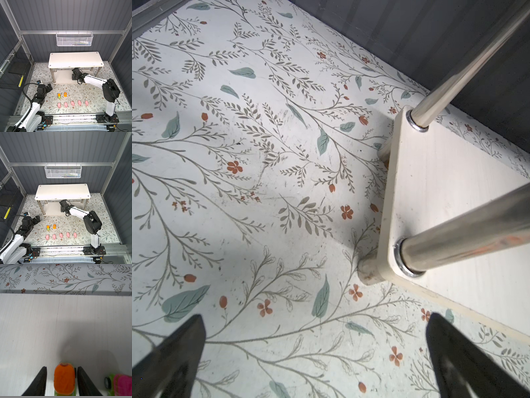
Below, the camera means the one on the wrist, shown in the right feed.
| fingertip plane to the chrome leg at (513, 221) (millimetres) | 26 |
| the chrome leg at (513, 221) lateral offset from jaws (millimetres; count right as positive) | 93 |
